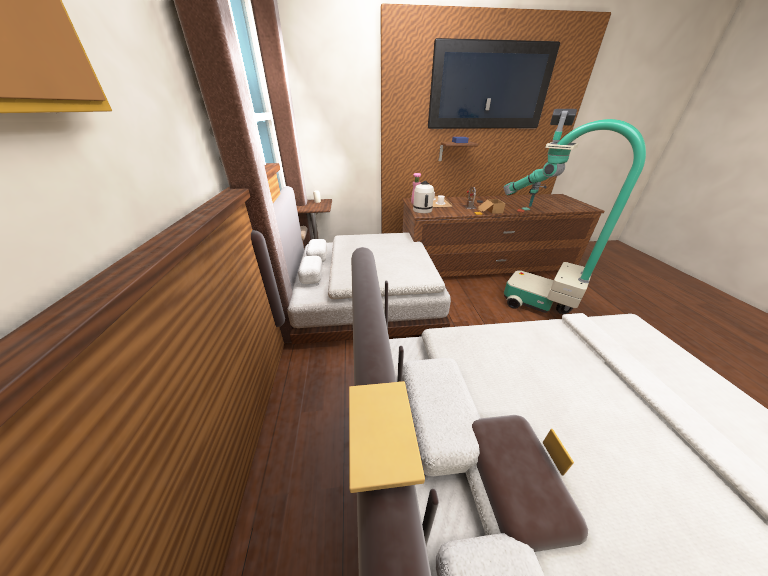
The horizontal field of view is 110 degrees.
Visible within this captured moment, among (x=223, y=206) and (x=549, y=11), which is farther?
(x=549, y=11)

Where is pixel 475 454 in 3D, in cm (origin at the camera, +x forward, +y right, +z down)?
(102.6, 34.5, 62.7)

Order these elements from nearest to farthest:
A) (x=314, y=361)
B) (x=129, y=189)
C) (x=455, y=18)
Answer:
(x=129, y=189), (x=314, y=361), (x=455, y=18)

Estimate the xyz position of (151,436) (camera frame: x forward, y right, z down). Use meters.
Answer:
(0.810, -0.691, 0.442)

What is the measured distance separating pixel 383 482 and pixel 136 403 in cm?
74.3

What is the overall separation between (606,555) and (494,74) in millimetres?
3507

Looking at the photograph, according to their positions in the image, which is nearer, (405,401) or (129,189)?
(405,401)

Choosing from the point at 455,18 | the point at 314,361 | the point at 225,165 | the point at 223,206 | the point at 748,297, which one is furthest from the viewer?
the point at 748,297

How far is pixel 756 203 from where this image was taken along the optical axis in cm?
264.6

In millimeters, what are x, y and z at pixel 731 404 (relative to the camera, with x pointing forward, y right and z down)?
(1237, 1578, 529)

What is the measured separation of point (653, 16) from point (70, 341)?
478.0 cm

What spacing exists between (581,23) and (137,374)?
13.770 ft

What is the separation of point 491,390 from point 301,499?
42.97 inches

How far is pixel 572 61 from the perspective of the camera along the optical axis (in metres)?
2.75

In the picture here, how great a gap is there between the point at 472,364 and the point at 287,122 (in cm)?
266.9

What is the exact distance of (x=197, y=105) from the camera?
1.39m

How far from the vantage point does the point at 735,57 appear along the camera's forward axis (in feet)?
8.95

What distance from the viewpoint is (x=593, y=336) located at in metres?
1.55

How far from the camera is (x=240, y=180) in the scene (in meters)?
1.54

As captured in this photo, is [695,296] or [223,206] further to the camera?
[695,296]

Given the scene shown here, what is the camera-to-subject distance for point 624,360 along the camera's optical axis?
140.0cm

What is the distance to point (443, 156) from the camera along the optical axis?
3108 mm

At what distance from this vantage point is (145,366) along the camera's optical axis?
0.80 m
